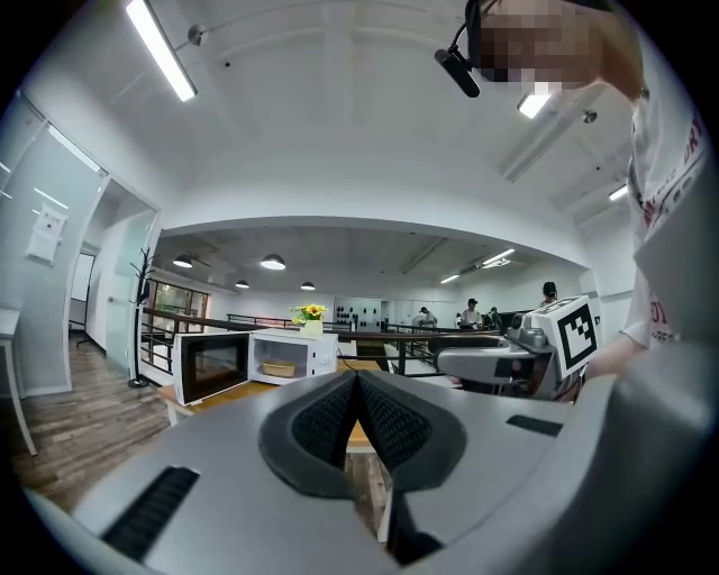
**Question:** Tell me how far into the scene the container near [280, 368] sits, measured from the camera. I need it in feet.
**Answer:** 2.3

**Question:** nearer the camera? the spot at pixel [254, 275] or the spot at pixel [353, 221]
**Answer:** spot at pixel [353, 221]

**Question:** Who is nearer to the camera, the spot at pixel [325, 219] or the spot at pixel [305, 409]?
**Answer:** spot at pixel [305, 409]

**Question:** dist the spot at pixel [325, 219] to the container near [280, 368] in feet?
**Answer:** 4.8

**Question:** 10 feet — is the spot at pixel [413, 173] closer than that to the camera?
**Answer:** Yes.

